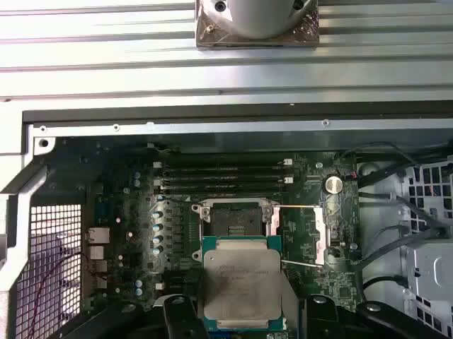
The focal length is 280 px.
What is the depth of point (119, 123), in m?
0.186
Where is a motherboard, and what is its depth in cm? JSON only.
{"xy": [165, 203], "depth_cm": 33.0}
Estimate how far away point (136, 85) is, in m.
0.367
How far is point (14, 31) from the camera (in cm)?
37.5
